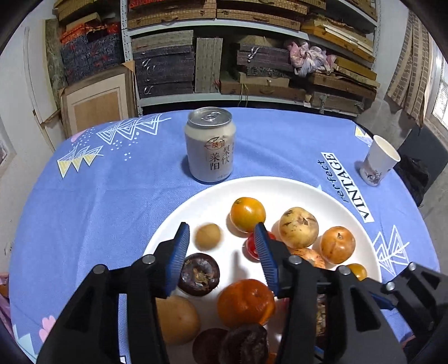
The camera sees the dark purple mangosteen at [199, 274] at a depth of 5 in.
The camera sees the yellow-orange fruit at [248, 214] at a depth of 6 in.
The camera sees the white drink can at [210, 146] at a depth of 8 in.
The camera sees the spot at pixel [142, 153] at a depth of 11 in.
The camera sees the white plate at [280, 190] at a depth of 8 in.
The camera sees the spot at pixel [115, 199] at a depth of 8 in.
